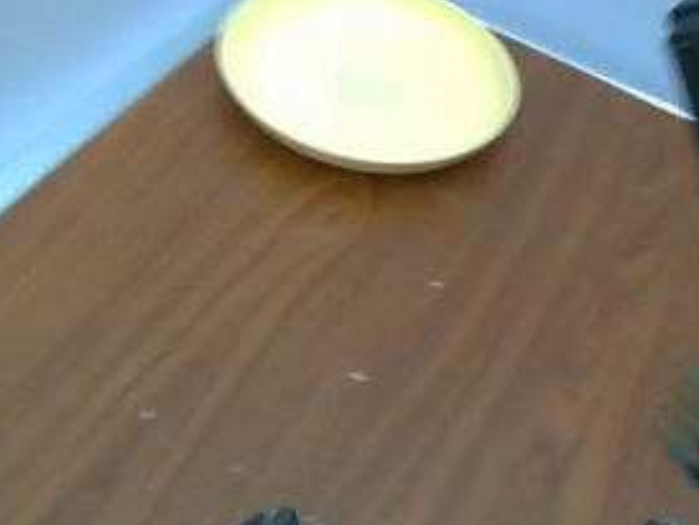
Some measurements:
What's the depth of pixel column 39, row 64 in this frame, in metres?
about 0.645 m
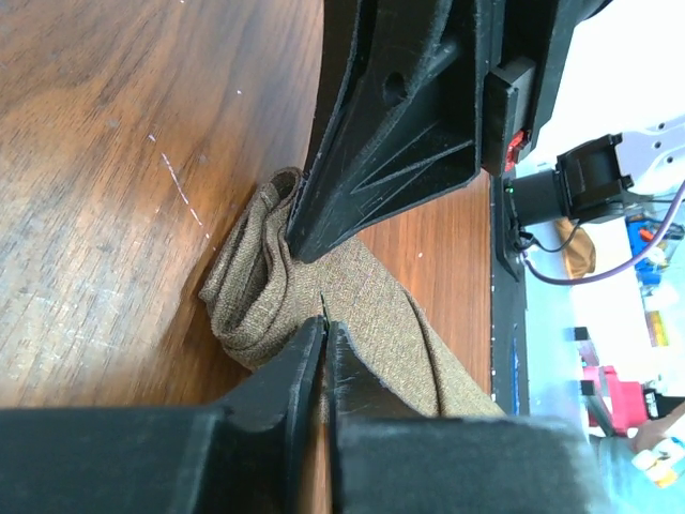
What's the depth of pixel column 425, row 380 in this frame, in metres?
about 0.209 m
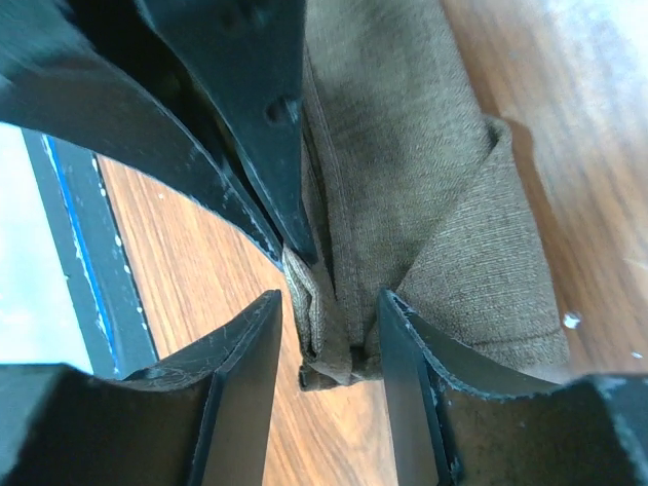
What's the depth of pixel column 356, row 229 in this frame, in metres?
about 0.172 m
